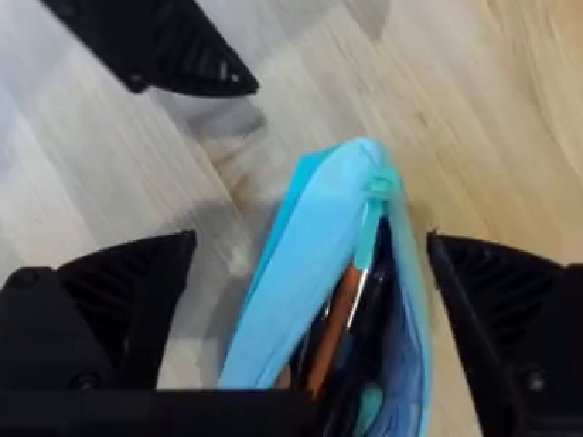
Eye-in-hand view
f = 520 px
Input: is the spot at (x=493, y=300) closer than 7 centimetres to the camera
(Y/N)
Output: N
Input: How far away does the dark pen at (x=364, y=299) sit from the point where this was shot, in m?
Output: Maybe 0.32 metres.
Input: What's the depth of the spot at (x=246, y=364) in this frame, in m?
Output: Its depth is about 0.29 metres.
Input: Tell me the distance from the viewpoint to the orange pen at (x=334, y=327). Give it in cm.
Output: About 32 centimetres.
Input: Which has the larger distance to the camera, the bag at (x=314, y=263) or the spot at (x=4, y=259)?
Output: I'd go with the spot at (x=4, y=259).
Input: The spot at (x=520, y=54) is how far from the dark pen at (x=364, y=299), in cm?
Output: It comes to 22 centimetres.
